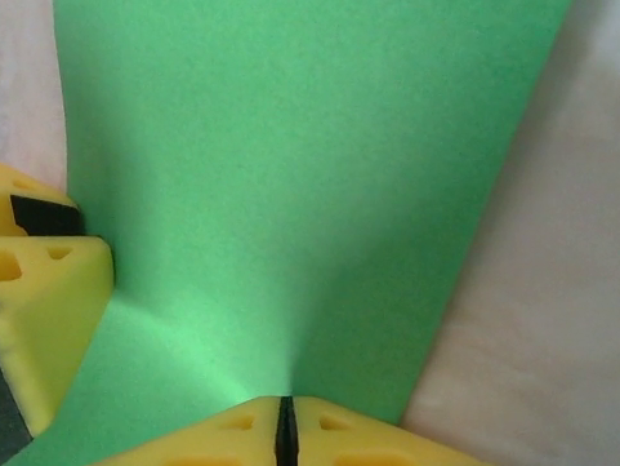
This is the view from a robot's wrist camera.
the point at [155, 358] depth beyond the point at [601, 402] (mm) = 56
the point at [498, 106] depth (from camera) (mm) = 62
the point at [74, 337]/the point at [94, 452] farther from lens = point at [94, 452]
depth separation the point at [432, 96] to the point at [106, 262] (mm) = 49
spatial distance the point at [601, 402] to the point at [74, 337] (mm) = 95
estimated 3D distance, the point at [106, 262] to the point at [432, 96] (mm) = 84
